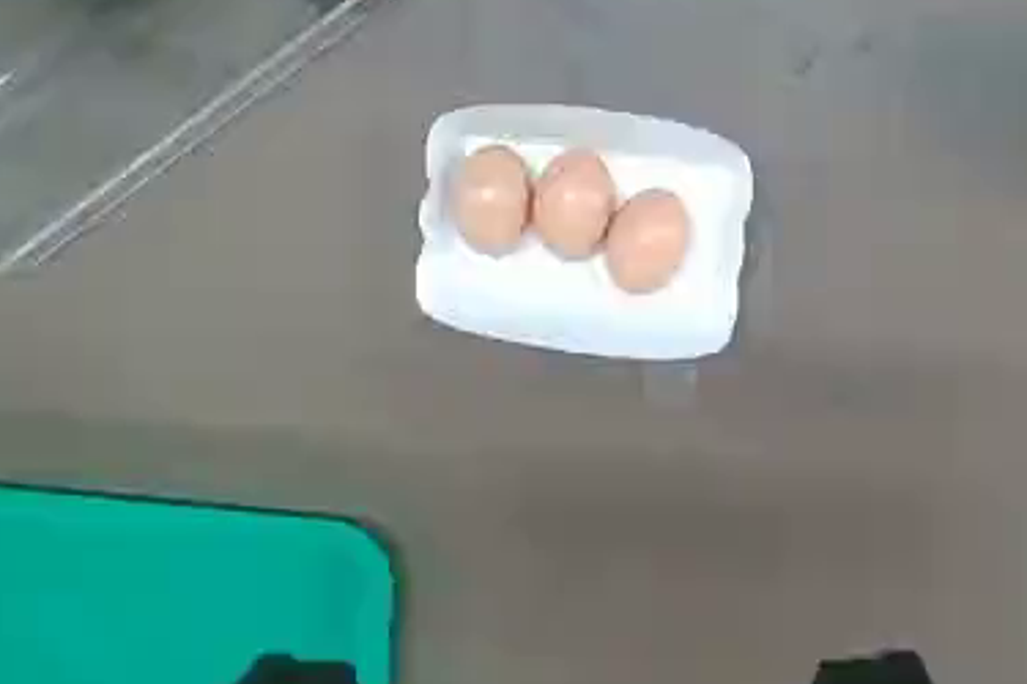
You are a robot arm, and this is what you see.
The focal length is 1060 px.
Give me the range from the camera to the green tray. Use cm. Reply in plain English.
In camera coordinates, the green tray has a depth of 62.3 centimeters.
how wide the egg box is? Use cm. Reply in plain English.
For the egg box, the width is 17.4 centimeters.
